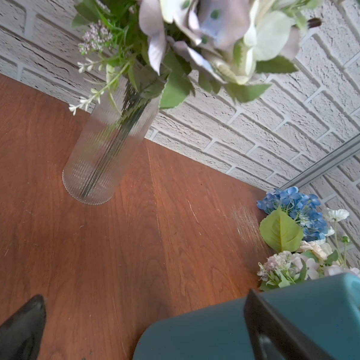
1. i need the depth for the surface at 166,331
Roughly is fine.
Roughly 20 cm.
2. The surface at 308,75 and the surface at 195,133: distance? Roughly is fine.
Roughly 28 cm.
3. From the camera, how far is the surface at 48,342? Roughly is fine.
Roughly 17 cm.
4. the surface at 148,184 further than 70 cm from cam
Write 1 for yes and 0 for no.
0
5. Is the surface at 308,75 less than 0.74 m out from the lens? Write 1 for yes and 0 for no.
1
